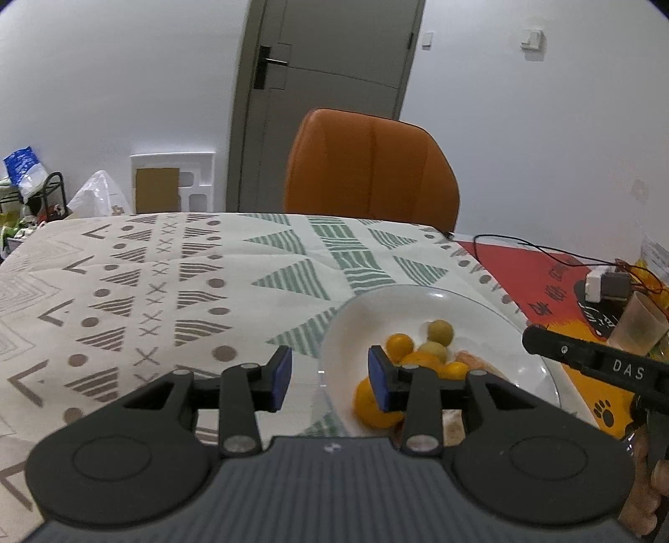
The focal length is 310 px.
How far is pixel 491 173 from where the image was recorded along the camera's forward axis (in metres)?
0.985

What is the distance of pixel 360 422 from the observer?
18.2 cm

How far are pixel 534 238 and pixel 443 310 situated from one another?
0.782 meters

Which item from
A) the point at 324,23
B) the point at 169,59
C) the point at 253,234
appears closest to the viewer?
the point at 253,234

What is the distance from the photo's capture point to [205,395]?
8.8 cm

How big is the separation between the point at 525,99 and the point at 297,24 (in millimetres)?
1093

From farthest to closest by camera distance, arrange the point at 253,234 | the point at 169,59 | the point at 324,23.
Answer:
1. the point at 324,23
2. the point at 169,59
3. the point at 253,234

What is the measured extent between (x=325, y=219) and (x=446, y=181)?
17.27 inches

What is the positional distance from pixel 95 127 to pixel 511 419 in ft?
5.974

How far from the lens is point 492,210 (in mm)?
1002

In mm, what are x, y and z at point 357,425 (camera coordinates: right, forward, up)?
(15, 173, -88)

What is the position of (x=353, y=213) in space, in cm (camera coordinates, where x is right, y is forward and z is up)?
(5.1, 73.2, 15.7)

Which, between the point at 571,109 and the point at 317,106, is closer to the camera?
the point at 571,109

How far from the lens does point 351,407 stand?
7.28 inches

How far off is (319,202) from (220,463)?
2.036 feet

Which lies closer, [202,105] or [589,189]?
[589,189]

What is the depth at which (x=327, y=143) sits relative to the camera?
0.633 meters

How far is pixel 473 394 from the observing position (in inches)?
3.09

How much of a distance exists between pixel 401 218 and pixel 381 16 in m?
1.273

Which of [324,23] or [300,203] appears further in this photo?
[324,23]

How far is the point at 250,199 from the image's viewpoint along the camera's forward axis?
160.3 centimetres

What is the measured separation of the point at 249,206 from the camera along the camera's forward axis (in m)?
1.625

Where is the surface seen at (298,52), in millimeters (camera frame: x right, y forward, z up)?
(-164, 1216, 1104)
